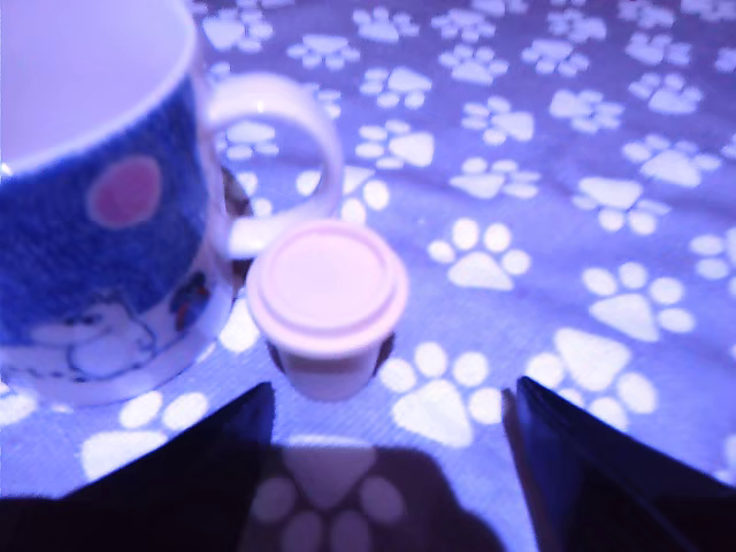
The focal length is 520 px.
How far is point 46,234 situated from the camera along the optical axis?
8.8 centimetres

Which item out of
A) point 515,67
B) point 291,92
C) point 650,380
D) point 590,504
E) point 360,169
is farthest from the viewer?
point 515,67

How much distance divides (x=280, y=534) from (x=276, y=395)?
0.114 feet

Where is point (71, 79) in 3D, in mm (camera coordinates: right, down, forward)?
(-80, -54, 139)

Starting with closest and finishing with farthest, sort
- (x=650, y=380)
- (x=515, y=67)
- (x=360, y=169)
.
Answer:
1. (x=650, y=380)
2. (x=360, y=169)
3. (x=515, y=67)

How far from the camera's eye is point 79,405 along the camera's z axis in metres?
0.135

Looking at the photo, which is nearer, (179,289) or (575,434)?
(575,434)

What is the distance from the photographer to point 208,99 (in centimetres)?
10.9

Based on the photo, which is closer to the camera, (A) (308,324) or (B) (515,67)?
(A) (308,324)

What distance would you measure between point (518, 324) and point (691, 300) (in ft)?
0.193

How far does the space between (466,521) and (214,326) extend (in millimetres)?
84

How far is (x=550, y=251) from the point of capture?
0.177m

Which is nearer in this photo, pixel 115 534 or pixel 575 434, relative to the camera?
pixel 115 534

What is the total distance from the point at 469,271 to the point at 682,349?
0.066 m

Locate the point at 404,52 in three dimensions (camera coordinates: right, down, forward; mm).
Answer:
(16, -113, 258)

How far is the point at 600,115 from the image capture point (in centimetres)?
23.0

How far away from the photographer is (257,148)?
205mm

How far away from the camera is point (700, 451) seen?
136 millimetres

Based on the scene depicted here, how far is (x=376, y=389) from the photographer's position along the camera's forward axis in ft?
0.469

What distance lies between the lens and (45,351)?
0.111 metres

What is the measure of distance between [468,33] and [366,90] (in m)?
0.077

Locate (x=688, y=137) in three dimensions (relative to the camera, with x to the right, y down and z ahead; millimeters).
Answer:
(134, -61, 221)

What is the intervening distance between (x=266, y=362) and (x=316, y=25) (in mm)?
197
